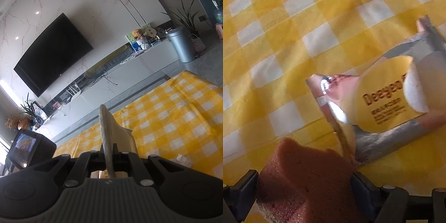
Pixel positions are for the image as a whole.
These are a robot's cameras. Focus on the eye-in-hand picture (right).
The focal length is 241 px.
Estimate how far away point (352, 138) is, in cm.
17.4
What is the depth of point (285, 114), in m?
0.217
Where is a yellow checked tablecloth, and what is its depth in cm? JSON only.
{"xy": [241, 34], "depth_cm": 24.8}
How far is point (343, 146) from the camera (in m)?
0.192
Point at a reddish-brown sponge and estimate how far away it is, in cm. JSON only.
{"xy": [305, 187], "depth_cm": 12.1}
